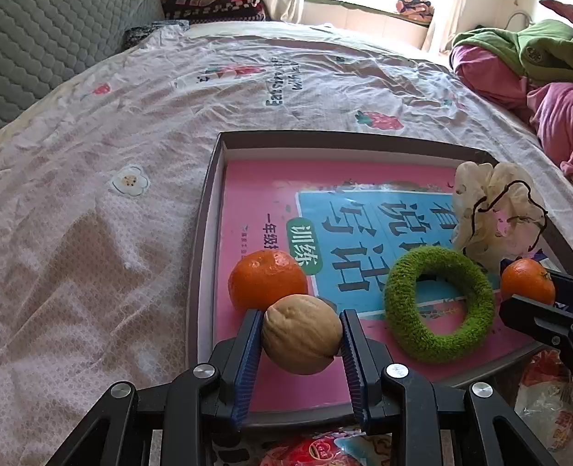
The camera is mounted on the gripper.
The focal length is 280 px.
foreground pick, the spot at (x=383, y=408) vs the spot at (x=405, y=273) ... the spot at (x=383, y=408)
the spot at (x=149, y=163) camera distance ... 23.1 centimeters
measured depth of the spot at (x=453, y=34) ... 191.2 centimeters
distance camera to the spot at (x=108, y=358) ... 12.6 centimeters
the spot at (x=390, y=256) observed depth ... 18.4 centimeters
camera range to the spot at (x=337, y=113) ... 35.2 centimeters
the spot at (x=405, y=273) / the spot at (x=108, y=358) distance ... 17.5 centimeters
